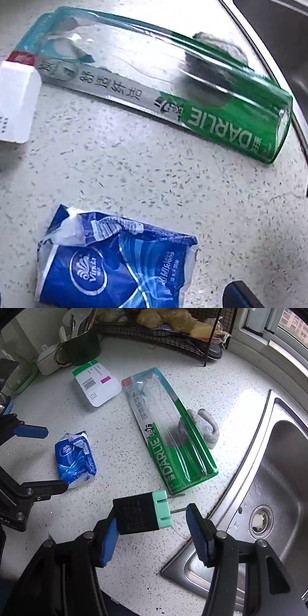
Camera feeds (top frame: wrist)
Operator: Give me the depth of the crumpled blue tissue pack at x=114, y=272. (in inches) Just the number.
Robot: 4.8
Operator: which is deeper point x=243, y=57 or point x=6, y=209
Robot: point x=243, y=57
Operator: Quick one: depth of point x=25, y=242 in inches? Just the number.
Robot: 5.3
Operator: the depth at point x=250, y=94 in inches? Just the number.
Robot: 7.7
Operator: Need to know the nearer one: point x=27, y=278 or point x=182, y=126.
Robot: point x=27, y=278
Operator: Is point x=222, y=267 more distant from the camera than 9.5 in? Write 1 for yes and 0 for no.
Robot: 0
